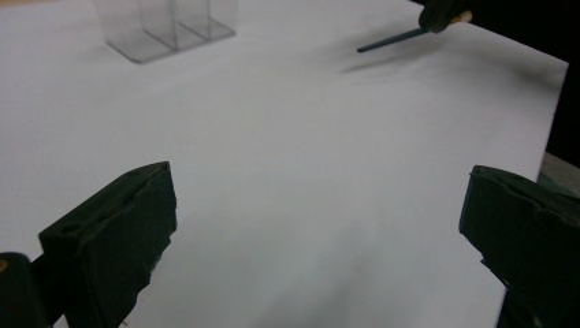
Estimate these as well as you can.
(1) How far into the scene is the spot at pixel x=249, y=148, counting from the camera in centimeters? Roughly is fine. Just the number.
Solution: 22
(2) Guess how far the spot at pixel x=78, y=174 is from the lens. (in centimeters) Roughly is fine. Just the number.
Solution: 18
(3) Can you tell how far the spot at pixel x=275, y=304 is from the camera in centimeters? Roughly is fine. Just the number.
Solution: 15
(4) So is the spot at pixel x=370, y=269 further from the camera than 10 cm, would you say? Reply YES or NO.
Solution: YES.
